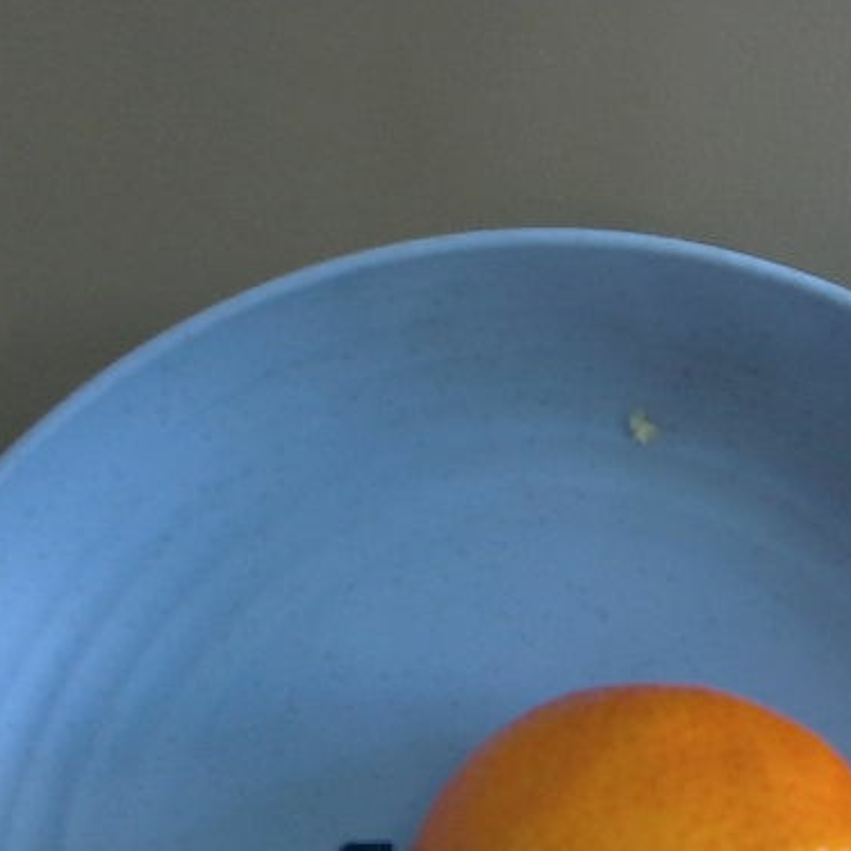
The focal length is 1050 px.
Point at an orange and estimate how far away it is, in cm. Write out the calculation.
Location: (626, 765)
Endpoints: (463, 767), (849, 767)
Span in pixels = 849 − 463 = 386 px
True span ≈ 5.1 cm
Depth = focal length × true span / span in pixels = 1050 × 5.1 / 386 = 13.9 cm
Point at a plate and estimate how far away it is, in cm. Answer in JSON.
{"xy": [438, 485], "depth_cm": 18.1}
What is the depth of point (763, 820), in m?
0.121
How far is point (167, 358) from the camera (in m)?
0.160
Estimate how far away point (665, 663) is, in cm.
17.7
